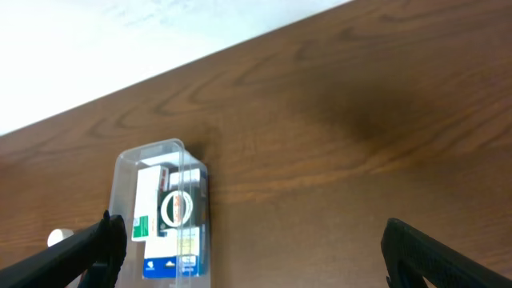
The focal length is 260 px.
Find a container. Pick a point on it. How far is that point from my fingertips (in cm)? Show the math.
Where the fingertips would meet: at (253, 238), depth ≈ 9.5 cm
Container: at (164, 153), depth ≈ 43.6 cm
Forward = object depth − fingertip depth = 43.6 − 9.5 = 34.1 cm
Right of the fingertips ≈ -15.0 cm
Down from the fingertips ≈ -1.8 cm
Distance = √(forward² + right² + down²) = √(34.1² + (-15.0)² + (-1.8)²) = 37.3 cm
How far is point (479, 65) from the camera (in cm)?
39.0
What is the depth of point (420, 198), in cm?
35.3
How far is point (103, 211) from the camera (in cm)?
53.6
